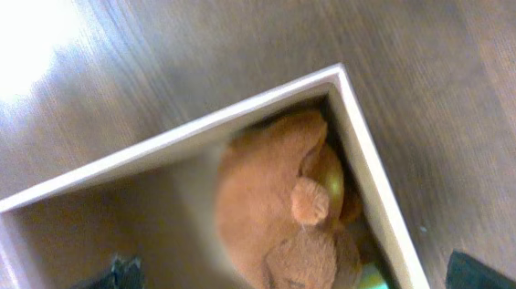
Along where the gripper points, the separation between its tips and the brown plush toy is 6.5 centimetres.
